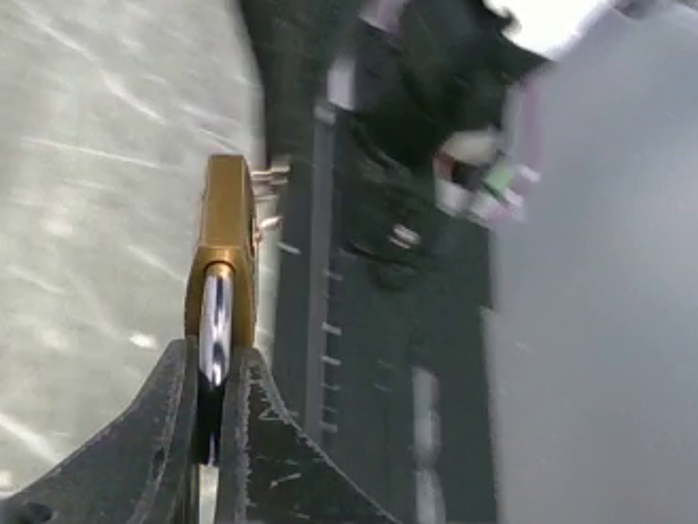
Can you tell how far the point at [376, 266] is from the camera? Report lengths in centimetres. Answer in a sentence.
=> I'd say 54.7 cm.
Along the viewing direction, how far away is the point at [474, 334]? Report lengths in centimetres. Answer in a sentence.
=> I'd estimate 55.9 cm.
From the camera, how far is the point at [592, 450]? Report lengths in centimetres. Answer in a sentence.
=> Its depth is about 56.3 cm.
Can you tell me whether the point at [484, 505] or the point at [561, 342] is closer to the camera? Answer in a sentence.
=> That would be the point at [484, 505].
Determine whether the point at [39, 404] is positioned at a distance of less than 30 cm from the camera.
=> no
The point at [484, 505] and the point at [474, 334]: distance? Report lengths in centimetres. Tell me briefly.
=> Close to 11.2 cm.
